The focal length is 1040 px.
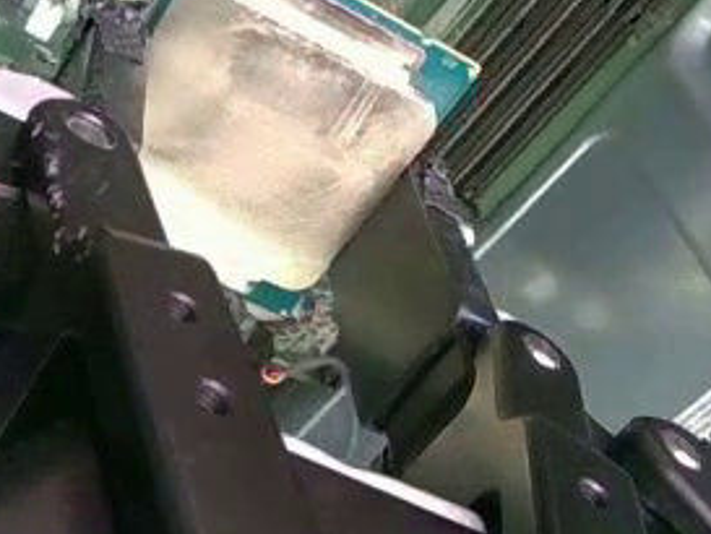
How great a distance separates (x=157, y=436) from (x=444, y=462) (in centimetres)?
5.0

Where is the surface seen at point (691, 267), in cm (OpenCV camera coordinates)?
(7.7, 0.0, 25.6)

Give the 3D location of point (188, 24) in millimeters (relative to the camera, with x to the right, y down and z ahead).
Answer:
(-22, -32, 134)

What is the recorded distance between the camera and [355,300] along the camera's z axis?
0.495 feet

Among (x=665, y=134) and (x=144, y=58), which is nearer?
(x=144, y=58)

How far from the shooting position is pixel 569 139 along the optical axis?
31.1cm

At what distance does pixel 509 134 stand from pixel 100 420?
243mm

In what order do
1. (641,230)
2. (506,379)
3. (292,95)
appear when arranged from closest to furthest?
(506,379) < (292,95) < (641,230)

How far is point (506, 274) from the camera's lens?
31.3 centimetres

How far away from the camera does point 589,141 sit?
306 mm

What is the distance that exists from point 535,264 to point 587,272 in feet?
0.070

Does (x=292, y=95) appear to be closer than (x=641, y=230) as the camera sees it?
Yes

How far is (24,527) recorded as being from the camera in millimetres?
67

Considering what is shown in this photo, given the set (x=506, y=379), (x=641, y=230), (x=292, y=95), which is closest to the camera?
(x=506, y=379)

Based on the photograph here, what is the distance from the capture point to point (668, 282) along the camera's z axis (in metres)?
0.260

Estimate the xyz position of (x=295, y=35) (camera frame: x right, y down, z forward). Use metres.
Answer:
(-0.008, -0.031, 0.137)

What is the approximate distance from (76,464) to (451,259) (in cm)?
7.4

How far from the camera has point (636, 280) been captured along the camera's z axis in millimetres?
269

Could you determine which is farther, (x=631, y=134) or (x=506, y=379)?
(x=631, y=134)

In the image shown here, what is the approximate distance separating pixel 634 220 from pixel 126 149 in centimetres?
19.3

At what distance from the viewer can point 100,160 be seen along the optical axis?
106 millimetres

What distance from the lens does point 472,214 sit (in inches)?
12.43

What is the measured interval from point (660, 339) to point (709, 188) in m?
0.039
